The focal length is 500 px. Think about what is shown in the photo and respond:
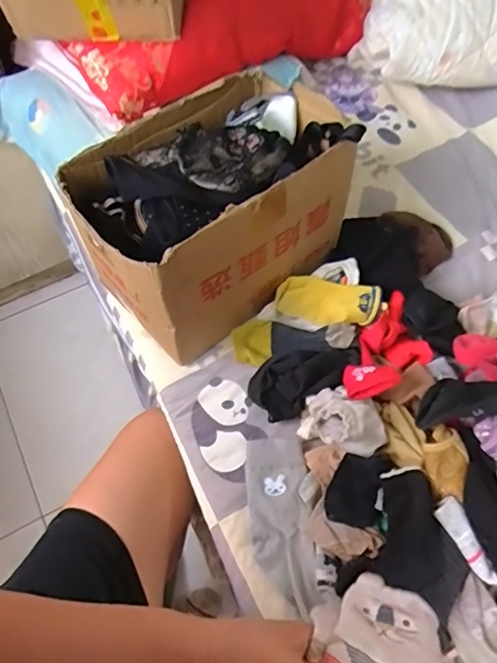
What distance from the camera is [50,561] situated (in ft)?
1.816

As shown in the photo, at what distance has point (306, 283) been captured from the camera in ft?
2.201

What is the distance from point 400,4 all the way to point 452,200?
349 mm

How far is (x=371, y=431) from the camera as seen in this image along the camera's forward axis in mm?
564

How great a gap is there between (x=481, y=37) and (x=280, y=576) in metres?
0.904

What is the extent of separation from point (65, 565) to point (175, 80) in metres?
0.689

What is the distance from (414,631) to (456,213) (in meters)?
0.637

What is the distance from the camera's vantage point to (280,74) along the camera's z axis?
0.873 meters

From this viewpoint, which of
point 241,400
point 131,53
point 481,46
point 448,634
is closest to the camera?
point 448,634

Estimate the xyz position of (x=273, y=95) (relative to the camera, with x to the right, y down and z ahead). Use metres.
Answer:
(0.033, -0.307, 0.655)

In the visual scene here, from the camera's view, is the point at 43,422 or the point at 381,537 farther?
the point at 43,422

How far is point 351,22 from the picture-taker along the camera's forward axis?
3.118ft

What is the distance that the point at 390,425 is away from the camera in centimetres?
57.8

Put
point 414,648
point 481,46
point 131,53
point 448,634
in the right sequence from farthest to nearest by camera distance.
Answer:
point 481,46
point 131,53
point 448,634
point 414,648

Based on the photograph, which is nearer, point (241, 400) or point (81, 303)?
point (241, 400)

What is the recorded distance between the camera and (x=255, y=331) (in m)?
0.667

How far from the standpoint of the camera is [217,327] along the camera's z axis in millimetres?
655

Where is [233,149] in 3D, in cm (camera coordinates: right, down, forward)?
(-1.8, -21.5, 59.6)

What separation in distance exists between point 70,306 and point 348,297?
2.533ft

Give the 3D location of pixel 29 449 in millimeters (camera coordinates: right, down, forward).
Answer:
(-493, 265, 1133)

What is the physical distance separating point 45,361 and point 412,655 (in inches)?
39.66

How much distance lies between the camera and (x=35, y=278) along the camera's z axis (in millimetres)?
1203

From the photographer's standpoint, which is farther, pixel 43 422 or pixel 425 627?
pixel 43 422
